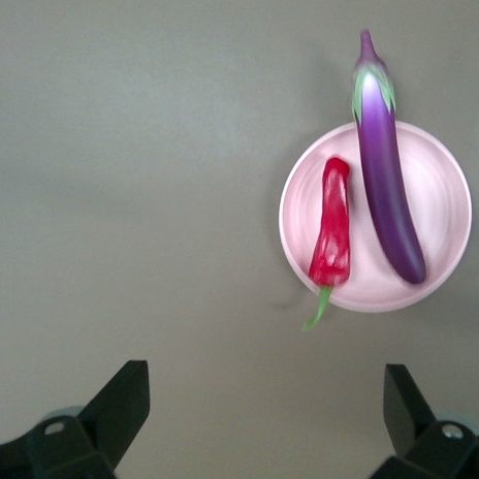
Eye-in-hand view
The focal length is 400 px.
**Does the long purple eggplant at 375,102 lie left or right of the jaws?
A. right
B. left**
A

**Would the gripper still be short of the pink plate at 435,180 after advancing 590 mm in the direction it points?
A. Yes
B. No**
B

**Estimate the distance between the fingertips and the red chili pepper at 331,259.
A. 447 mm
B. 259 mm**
B

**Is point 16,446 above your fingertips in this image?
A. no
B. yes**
A

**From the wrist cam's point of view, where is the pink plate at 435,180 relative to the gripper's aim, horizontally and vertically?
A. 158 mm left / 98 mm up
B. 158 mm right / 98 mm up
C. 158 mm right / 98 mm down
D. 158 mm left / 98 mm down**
B

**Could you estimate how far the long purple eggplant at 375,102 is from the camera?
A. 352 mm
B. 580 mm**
A

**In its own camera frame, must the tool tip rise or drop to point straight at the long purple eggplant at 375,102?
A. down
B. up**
B

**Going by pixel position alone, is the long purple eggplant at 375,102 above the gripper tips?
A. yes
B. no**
A

